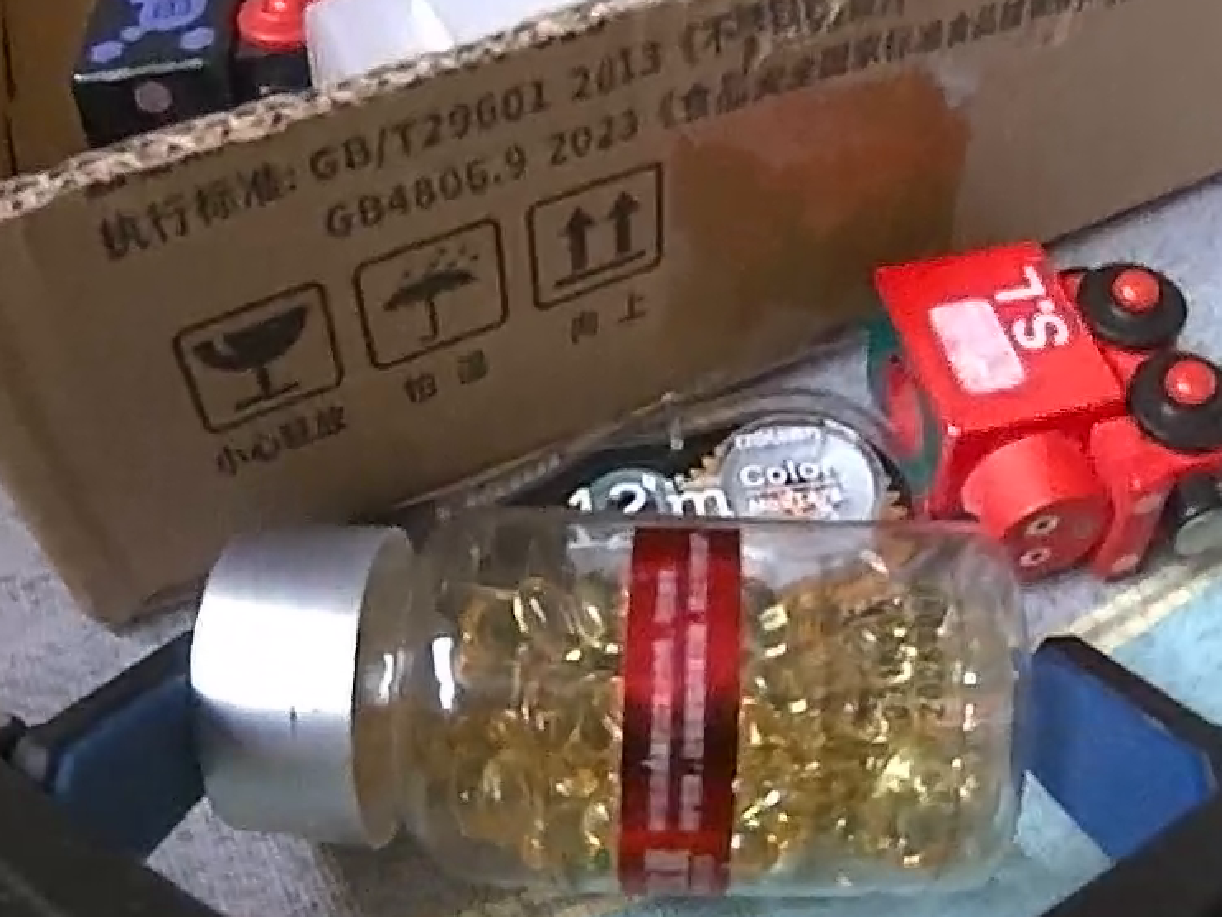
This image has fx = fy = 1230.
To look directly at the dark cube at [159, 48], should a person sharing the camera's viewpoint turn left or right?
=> left
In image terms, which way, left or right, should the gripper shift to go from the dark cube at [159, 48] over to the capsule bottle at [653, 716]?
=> right
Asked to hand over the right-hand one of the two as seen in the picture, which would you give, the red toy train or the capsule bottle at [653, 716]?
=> the red toy train
